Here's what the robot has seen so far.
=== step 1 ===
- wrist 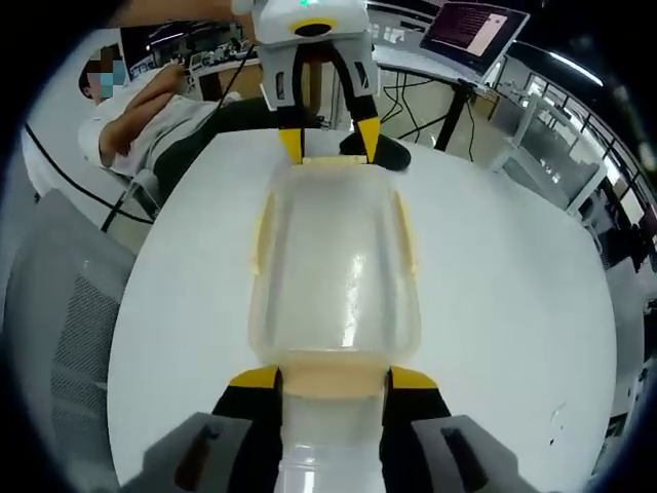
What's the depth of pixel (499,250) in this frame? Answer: 22.0 centimeters.
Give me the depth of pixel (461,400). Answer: 14.0 centimeters.
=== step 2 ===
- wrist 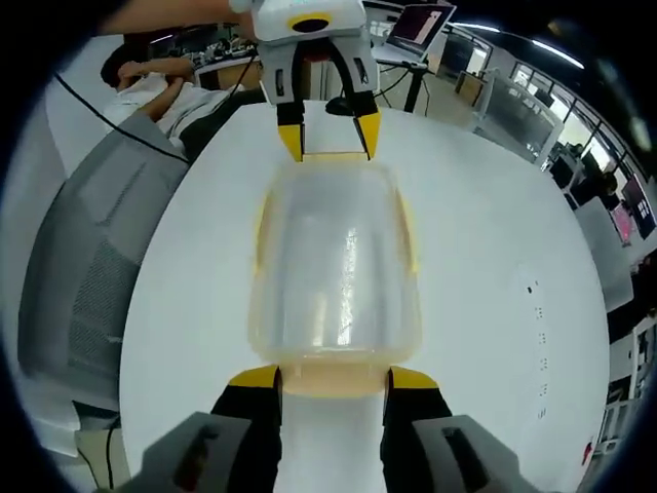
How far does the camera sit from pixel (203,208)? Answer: 26.9 centimeters.
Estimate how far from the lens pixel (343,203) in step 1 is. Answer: 17.6 centimeters.
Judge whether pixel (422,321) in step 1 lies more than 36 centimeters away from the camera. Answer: No.
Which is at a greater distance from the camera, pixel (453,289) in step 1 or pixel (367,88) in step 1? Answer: Pixel (453,289) in step 1.
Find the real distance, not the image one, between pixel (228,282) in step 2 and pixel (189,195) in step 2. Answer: 18.1 centimeters.
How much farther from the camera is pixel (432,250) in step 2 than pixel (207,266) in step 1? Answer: 5.5 centimeters.
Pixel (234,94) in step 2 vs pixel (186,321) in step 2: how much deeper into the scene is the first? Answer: 47.4 centimeters.
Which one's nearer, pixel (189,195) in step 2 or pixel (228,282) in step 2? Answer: Pixel (228,282) in step 2.
